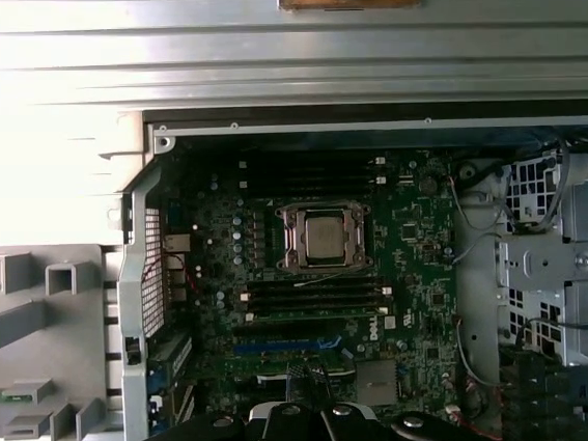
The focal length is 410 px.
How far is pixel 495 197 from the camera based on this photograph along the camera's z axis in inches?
18.31

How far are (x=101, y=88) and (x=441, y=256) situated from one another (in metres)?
0.417

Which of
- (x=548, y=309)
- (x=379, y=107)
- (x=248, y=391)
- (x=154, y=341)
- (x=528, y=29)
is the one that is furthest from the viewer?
(x=528, y=29)

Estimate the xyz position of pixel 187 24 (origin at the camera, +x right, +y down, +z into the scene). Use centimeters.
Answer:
(-11.9, -21.9, 45.1)

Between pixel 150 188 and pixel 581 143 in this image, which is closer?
pixel 150 188

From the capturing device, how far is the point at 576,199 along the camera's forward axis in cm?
37.2

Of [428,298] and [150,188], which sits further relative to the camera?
[428,298]

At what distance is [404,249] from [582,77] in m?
0.293

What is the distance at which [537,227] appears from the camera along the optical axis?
379 millimetres

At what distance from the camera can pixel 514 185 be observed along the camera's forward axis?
0.443 metres

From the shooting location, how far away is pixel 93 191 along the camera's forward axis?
44.5cm

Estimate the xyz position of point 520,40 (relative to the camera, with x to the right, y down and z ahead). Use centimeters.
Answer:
(26.1, -20.7, 47.5)

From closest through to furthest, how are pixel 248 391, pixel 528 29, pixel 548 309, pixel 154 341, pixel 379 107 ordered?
pixel 379 107, pixel 154 341, pixel 548 309, pixel 248 391, pixel 528 29

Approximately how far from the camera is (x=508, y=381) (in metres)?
0.396

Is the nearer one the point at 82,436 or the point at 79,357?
the point at 82,436

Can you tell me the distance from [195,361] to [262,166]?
21.5 centimetres

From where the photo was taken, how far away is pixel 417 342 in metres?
0.448

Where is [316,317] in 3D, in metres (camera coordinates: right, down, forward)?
(0.024, 0.102, 0.434)

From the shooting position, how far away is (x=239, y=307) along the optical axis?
435 mm

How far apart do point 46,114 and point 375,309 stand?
0.417 m

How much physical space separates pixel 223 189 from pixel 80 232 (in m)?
0.168

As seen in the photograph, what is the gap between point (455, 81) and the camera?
0.470 meters

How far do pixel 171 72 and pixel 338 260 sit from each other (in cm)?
27.7
